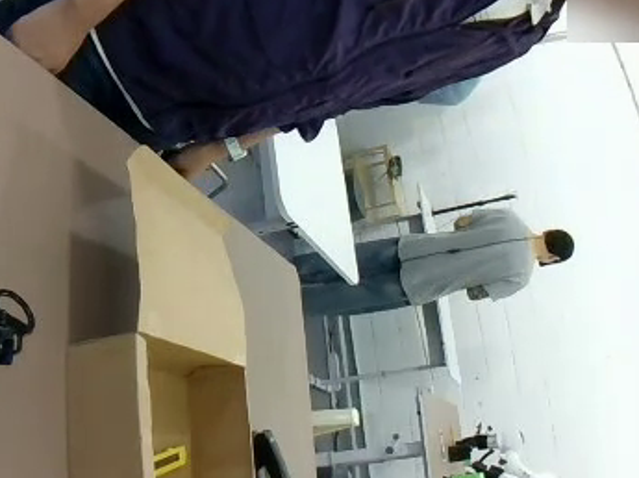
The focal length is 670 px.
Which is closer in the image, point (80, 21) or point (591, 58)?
point (80, 21)

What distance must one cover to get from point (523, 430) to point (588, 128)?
2.07 metres

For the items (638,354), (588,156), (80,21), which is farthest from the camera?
(588,156)

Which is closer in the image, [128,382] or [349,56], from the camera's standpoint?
[128,382]

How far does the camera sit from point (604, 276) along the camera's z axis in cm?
399.4

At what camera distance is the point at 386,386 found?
4.07 metres

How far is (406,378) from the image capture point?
13.142 ft

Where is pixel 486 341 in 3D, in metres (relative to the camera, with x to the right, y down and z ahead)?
(1.066, 0.633, 4.141)

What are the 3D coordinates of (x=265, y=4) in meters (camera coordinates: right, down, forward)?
(-0.056, -0.264, 0.723)

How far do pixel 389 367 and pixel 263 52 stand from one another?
350.7cm

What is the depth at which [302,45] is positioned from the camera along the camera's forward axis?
0.75m

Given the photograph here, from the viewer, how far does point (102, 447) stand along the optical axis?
564mm

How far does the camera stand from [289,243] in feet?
5.24

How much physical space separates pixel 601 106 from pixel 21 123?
446.7 centimetres

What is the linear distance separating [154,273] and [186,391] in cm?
23.7

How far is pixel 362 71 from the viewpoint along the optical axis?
2.735 feet

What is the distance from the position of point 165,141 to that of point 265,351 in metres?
0.39

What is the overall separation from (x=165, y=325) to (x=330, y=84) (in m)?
0.39

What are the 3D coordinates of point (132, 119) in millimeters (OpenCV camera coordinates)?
(-238, -158, 836)

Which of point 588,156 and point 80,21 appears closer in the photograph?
point 80,21

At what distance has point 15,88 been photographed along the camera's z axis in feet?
2.01

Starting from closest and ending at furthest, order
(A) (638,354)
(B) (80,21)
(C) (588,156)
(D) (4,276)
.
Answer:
(D) (4,276) → (B) (80,21) → (A) (638,354) → (C) (588,156)

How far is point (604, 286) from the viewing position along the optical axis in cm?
397.6
